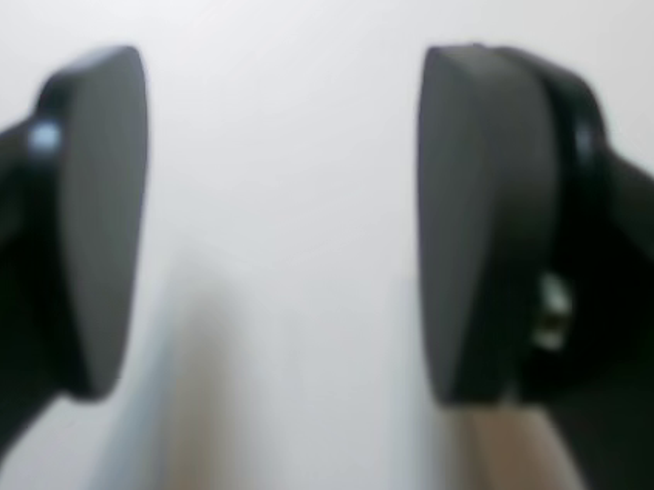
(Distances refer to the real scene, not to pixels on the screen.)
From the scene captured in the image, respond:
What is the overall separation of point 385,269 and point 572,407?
0.224 feet

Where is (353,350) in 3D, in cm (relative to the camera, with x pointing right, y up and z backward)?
(0.4, -1.9, -15.7)

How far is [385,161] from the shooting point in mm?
161

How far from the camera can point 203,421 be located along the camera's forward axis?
6.14 inches

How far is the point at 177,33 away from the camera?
164 millimetres

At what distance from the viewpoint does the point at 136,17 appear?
164 mm

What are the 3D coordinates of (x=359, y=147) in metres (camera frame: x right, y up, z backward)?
(0.006, 0.019, -0.161)

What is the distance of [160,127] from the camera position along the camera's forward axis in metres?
0.162

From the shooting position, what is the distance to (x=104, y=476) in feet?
0.509

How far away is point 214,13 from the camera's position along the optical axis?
0.539ft

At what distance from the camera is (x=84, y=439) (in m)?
0.156

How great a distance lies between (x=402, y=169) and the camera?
0.161 metres

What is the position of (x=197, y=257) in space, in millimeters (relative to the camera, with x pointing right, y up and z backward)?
(-25, -2, -159)
